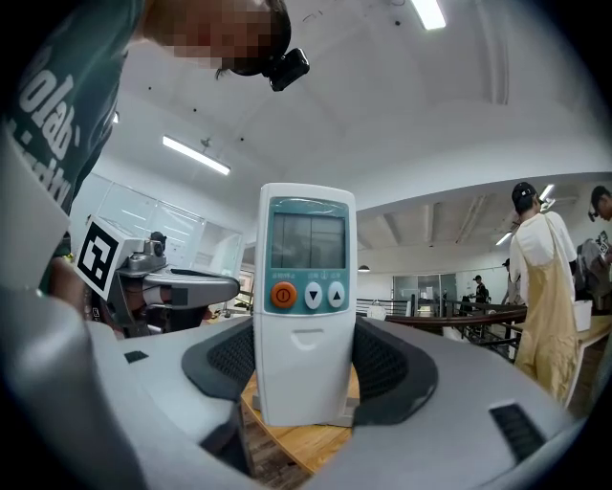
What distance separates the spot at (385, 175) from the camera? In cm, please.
Approximately 152.0 centimetres.
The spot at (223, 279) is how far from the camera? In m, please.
Approximately 0.163 metres.
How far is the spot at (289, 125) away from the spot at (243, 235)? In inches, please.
Approximately 103.9 inches.
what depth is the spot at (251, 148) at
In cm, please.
Approximately 257.4 centimetres.
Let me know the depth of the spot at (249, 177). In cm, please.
Approximately 327.1 centimetres.
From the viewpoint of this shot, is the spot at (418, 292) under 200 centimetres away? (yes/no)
No.
